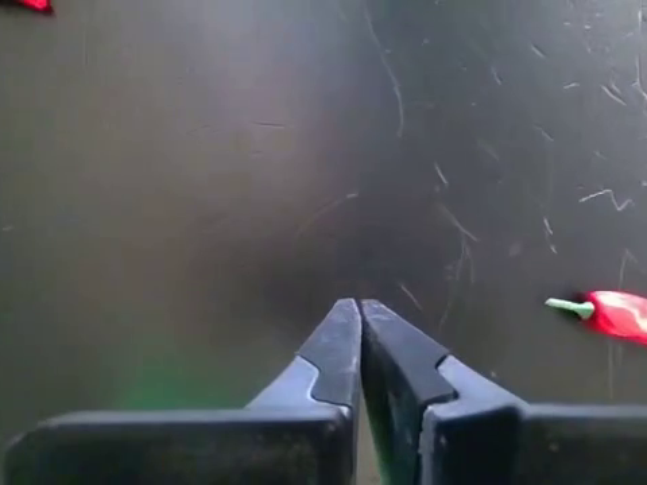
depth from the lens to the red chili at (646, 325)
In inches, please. about 5.6 inches
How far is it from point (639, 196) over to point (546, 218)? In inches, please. about 1.4 inches
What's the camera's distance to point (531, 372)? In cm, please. about 15.4 centimeters
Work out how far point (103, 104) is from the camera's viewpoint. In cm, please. about 15.5 centimeters
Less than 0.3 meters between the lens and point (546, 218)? yes
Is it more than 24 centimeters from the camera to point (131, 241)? no
